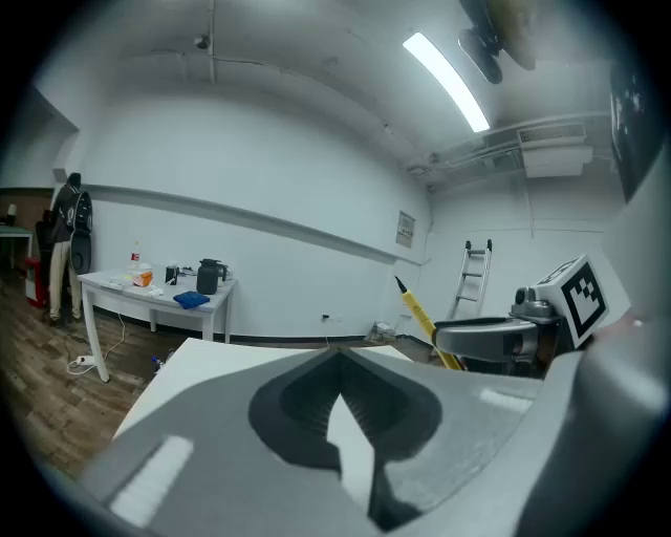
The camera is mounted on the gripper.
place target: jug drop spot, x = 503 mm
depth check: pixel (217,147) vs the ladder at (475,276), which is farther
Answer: ladder at (475,276)
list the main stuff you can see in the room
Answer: white table, black jug, blue cloth, bottle, ladder, ceiling light, person, power strip
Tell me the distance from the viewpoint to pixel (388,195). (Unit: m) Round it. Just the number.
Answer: 2.2
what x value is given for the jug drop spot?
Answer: The jug drop spot is at x = 503 mm.
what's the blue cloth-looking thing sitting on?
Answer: the white table
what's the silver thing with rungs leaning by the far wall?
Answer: a ladder
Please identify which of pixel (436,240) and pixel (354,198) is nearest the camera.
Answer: pixel (354,198)
